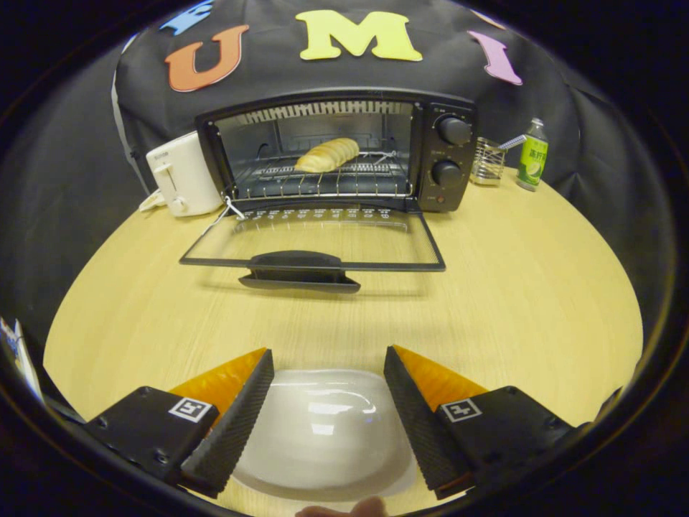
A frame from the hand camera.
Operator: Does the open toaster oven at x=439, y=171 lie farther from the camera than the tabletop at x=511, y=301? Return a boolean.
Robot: True
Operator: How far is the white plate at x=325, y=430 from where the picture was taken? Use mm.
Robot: The camera is 117 mm from the white plate at x=325, y=430.
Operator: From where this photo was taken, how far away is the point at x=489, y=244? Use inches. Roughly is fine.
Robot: I'd say 10 in.
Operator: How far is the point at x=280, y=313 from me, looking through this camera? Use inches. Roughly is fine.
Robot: About 8 in from the camera.
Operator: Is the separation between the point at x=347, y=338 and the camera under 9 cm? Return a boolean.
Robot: False
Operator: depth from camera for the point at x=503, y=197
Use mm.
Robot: Roughly 349 mm.
